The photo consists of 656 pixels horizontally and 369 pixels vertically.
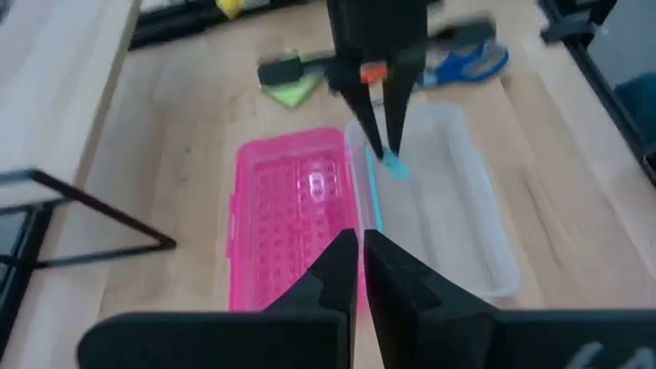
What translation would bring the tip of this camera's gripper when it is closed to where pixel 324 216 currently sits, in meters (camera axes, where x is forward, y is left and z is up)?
(0.265, 0.017, -0.014)

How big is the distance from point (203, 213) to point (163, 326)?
0.403 meters

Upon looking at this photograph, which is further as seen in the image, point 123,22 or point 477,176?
point 123,22

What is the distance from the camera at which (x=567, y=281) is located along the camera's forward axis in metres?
0.301

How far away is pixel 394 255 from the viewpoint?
0.276ft

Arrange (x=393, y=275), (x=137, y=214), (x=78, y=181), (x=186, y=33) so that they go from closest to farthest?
(x=393, y=275), (x=78, y=181), (x=137, y=214), (x=186, y=33)

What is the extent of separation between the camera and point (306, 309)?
59 millimetres

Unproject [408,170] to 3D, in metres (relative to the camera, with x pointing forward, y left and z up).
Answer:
(0.382, -0.089, 0.019)

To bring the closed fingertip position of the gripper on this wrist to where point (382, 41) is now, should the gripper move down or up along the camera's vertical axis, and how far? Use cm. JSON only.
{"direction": "up", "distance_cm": 10.8}

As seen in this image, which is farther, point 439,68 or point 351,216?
point 439,68

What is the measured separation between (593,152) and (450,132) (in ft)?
0.488

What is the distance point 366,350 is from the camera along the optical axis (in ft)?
1.005

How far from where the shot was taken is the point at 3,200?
278mm

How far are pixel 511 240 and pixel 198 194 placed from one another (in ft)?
1.209

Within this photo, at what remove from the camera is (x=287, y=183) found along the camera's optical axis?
0.404 metres

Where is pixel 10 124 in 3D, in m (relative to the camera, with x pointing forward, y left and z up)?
(0.328, 0.319, 0.063)

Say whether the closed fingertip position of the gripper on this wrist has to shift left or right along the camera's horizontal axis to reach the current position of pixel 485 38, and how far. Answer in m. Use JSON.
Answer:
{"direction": "right", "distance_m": 0.103}

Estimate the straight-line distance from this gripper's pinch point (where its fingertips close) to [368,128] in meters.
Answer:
0.177

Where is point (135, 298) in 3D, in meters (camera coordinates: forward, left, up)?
(0.377, 0.223, -0.128)

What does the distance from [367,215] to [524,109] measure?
230mm

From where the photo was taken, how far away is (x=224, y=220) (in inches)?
15.81

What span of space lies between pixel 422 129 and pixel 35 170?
0.373 meters

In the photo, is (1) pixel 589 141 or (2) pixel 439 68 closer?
(1) pixel 589 141

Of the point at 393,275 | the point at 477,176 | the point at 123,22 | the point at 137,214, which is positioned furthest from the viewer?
the point at 137,214

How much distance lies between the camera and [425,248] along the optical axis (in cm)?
33.9

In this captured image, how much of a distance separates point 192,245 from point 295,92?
24.4 centimetres

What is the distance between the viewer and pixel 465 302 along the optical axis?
6.1 cm
